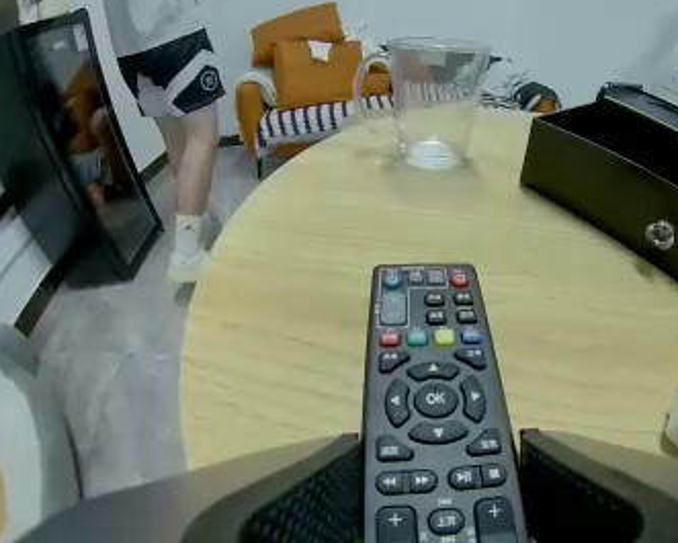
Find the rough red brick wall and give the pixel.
Not in the image.
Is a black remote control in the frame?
Yes.
